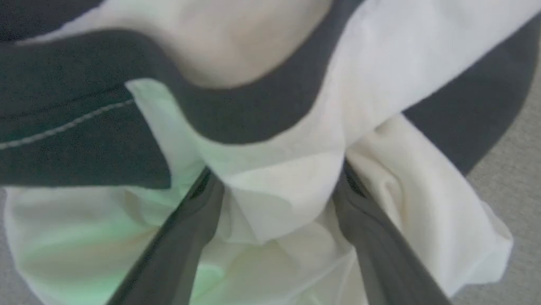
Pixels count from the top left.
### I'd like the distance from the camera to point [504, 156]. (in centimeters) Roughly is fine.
~11 centimeters

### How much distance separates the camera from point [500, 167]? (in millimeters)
~113 millimeters

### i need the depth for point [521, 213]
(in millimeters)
~116 millimeters

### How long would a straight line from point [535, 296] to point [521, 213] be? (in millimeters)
~46 millimeters

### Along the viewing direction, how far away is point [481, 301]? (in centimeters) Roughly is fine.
~12 centimeters

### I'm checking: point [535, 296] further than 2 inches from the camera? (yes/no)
Yes

